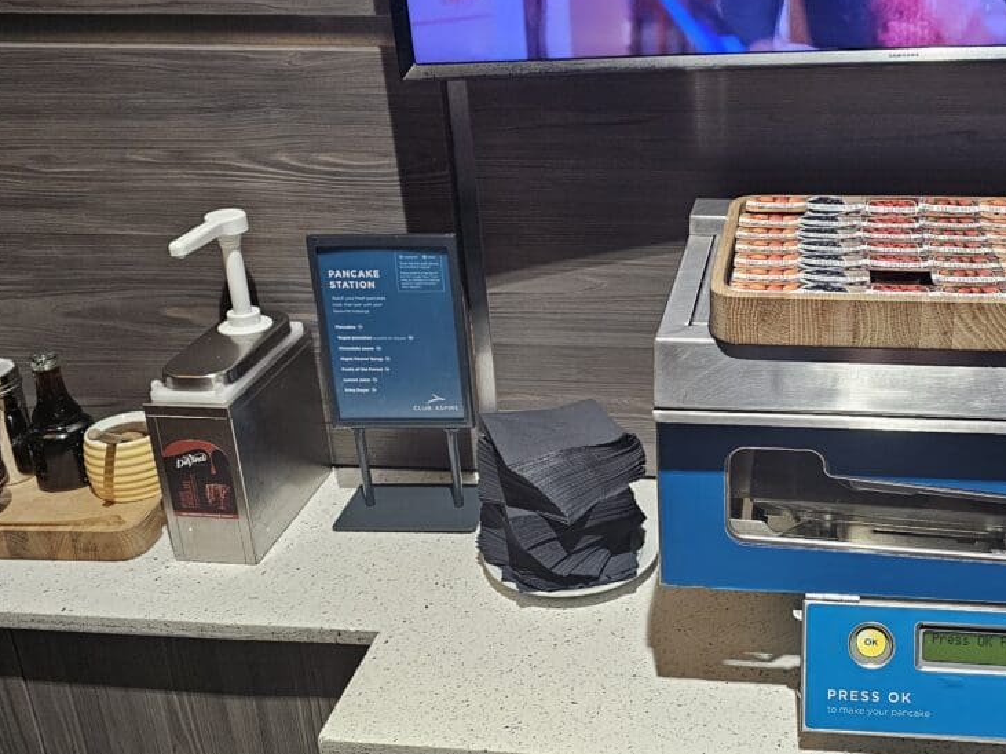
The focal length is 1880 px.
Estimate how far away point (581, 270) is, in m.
1.88
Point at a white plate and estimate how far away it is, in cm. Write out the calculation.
Pixel: (640, 556)
Opposite edges: (511, 592), (657, 529)
Size in pixels = sqrt((657 - 511)**2 + (592 - 529)**2) = 159 px
True size ~ 15.7 cm
Depth = focal length * true size / size in pixels = 1880 * 15.7 / 159 = 185.6 cm
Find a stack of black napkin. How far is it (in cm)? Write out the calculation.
Pixel: (560, 497)
Opposite edges: (544, 410), (575, 588)
Size in pixels = sqrt((575 - 544)**2 + (588 - 410)**2) = 181 px
True size ~ 16.8 cm
Depth = focal length * true size / size in pixels = 1880 * 16.8 / 181 = 174.5 cm
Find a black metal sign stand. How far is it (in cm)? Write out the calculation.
Pixel: (461, 398)
Opposite edges: (383, 237), (421, 530)
Size in pixels = sqrt((421 - 383)**2 + (530 - 237)**2) = 295 px
True size ~ 29.8 cm
Depth = focal length * true size / size in pixels = 1880 * 29.8 / 295 = 189.9 cm
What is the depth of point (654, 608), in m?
1.76
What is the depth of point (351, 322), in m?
1.83
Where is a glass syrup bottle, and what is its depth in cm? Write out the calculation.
Pixel: (55, 428)
Opposite edges: (47, 352), (63, 489)
Size in pixels = sqrt((63 - 47)**2 + (489 - 352)**2) = 138 px
True size ~ 13.9 cm
Depth = focal length * true size / size in pixels = 1880 * 13.9 / 138 = 189.4 cm
